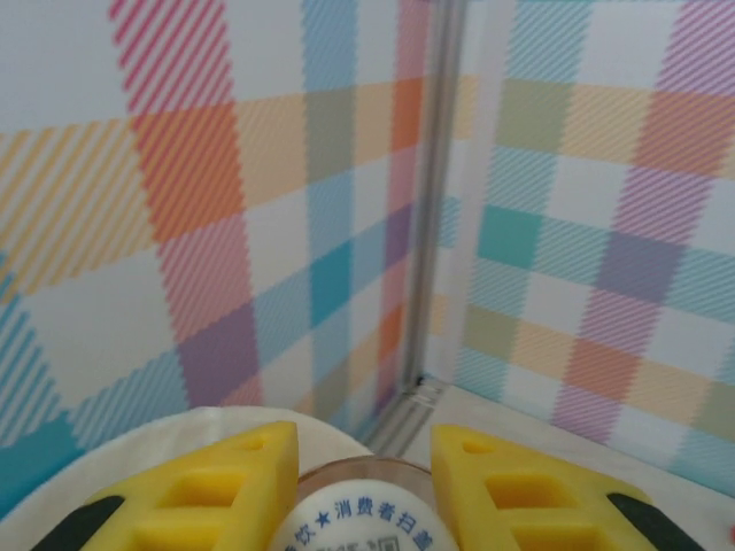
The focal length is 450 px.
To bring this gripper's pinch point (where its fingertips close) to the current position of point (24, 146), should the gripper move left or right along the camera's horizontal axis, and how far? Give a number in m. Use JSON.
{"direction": "left", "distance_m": 0.176}

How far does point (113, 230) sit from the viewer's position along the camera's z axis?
11.27 inches

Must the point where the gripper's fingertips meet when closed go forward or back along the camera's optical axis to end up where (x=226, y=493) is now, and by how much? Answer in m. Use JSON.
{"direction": "back", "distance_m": 0.021}

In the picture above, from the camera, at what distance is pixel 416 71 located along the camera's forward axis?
58.1 centimetres

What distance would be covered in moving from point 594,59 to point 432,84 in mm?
200

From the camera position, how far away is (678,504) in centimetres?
61.9

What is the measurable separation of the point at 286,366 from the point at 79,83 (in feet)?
1.117

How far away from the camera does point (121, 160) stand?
0.278 meters

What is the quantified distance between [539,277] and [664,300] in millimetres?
161

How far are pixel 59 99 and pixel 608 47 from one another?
0.560 metres

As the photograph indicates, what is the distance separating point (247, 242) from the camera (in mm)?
396

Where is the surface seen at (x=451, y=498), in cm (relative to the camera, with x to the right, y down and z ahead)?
(1.5, 3.7, 7.5)

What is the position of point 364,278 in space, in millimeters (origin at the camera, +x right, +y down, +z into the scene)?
(5, 2, 615)

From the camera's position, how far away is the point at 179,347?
36.2cm

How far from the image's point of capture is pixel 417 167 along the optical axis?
663 millimetres

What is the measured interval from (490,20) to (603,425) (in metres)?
0.621

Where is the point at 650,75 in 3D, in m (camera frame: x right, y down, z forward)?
(0.332, -0.231, 0.511)

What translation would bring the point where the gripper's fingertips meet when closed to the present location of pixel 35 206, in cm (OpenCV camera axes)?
(-17.9, -7.4, 15.1)

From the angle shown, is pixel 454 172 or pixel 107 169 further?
pixel 454 172

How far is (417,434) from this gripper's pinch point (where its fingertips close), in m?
0.670

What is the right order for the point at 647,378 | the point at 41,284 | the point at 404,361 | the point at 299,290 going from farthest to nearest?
1. the point at 404,361
2. the point at 647,378
3. the point at 299,290
4. the point at 41,284

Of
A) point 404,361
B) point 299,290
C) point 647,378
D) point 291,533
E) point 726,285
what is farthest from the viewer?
point 404,361

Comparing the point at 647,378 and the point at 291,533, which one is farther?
the point at 647,378

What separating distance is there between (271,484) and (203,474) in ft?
0.038

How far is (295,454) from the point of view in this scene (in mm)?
88

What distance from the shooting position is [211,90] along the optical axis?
1.052 ft

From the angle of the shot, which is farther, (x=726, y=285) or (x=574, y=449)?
(x=574, y=449)
